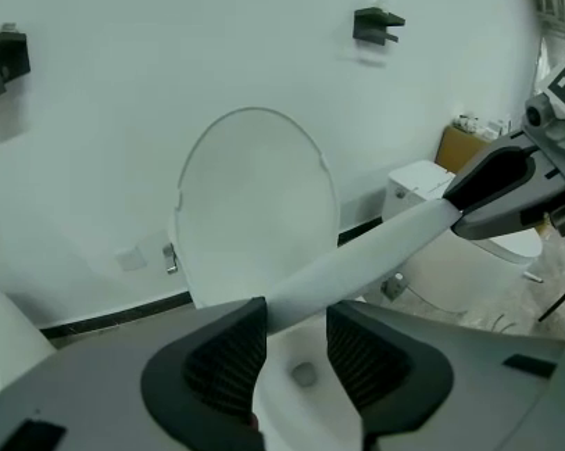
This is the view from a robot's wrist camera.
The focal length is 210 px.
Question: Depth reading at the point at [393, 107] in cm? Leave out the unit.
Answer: 77.8

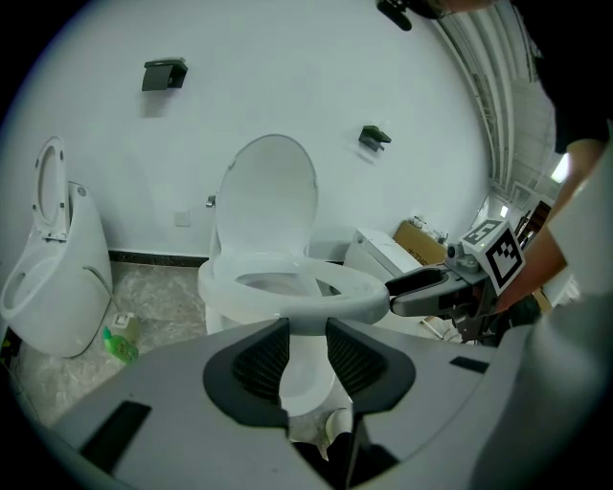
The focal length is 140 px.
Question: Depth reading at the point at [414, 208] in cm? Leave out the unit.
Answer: 128.0

